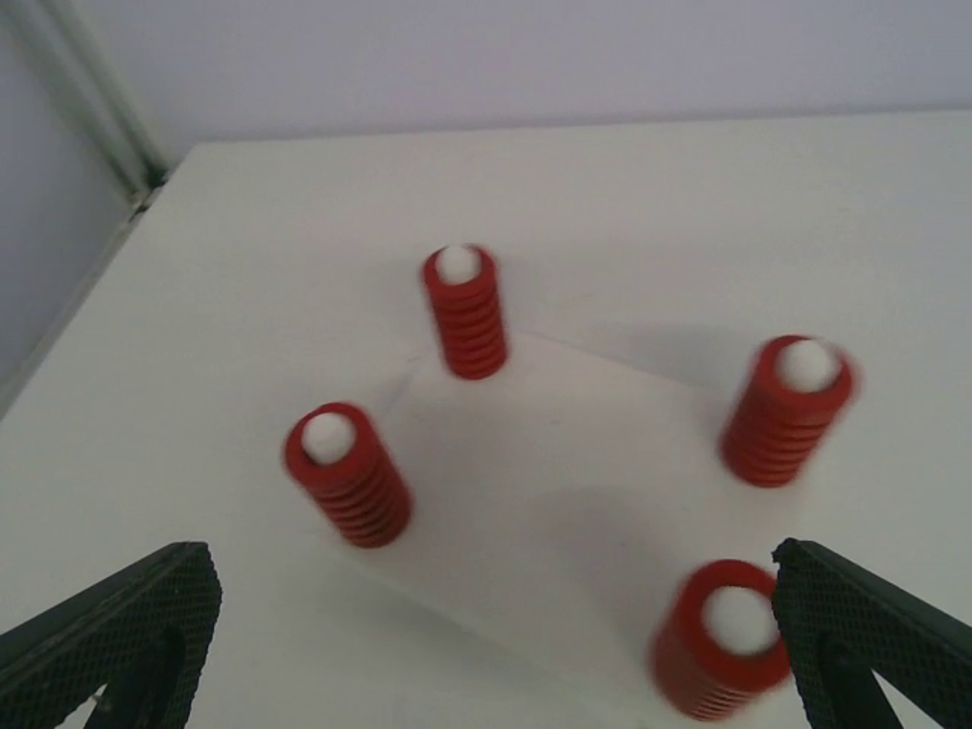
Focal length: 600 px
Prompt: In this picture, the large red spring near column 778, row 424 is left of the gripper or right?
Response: It's right for the large red spring near column 778, row 424.

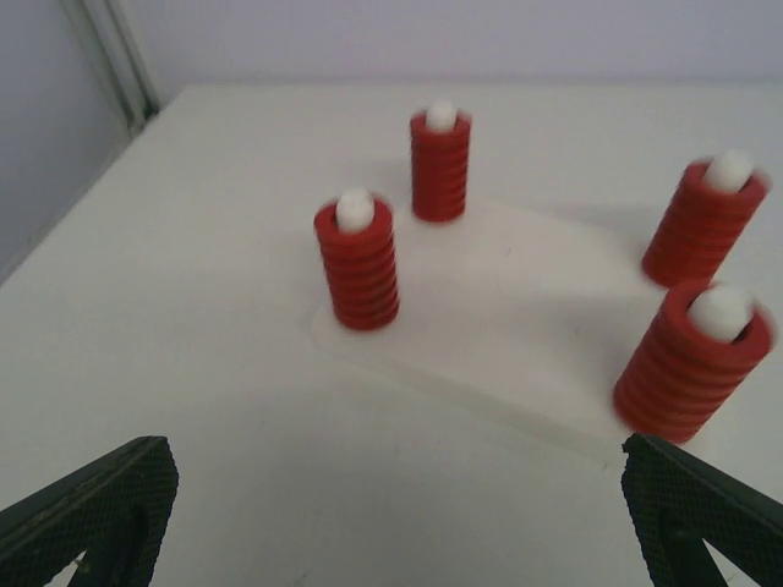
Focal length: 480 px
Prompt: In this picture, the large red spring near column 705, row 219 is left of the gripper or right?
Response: It's right for the large red spring near column 705, row 219.

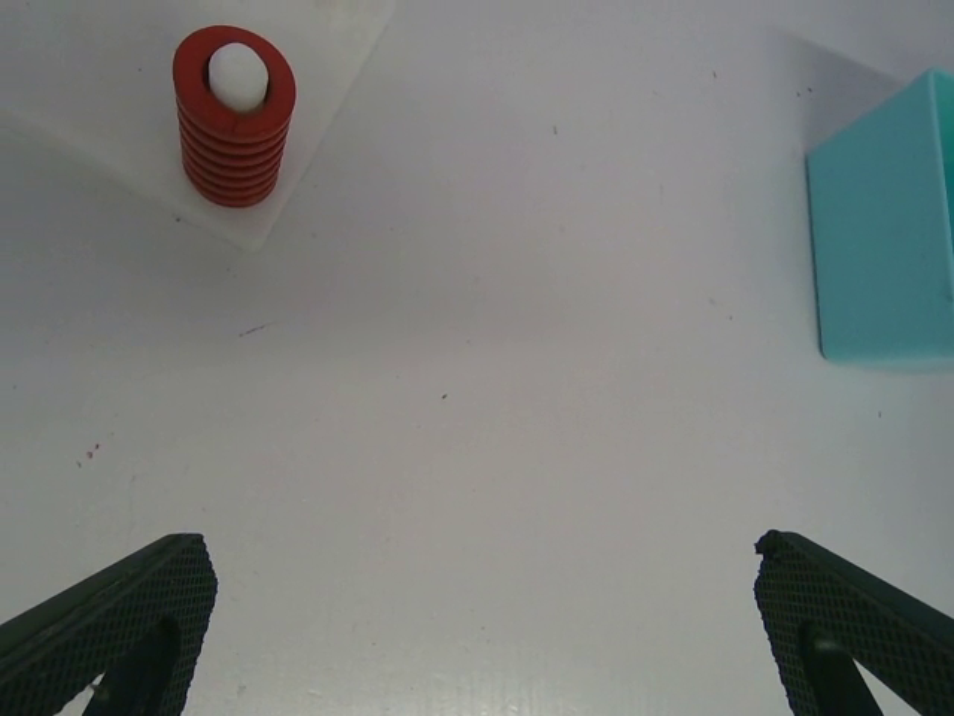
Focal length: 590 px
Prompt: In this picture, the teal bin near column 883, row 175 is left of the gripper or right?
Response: It's right for the teal bin near column 883, row 175.

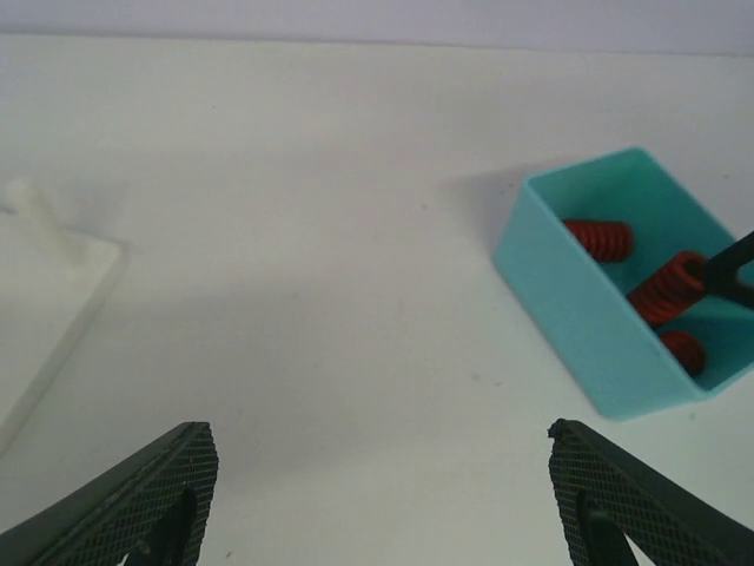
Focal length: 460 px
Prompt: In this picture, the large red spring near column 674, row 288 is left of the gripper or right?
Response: It's right for the large red spring near column 674, row 288.

